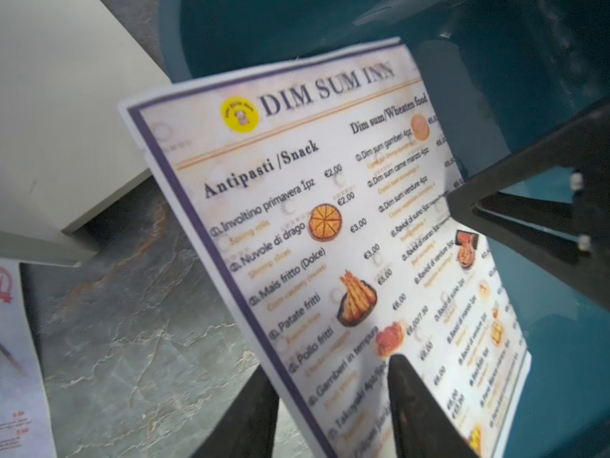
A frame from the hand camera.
How far is point column 32, row 427 from the DIM SUM INN menu @ column 316, row 199 (cm)?
21.6 centimetres

Estimate the distance between the camera and the DIM SUM INN menu @ column 316, row 199. [cm]
10.5 centimetres

Which is nearer to the camera, would you say: point column 465, row 307 or point column 328, row 334?
point column 328, row 334

Of point column 32, row 427 and point column 264, row 363, which lies nearer to the camera?
point column 264, row 363

how far is point column 234, row 249 from point column 264, row 363 in real life
[cm]
3.4 centimetres

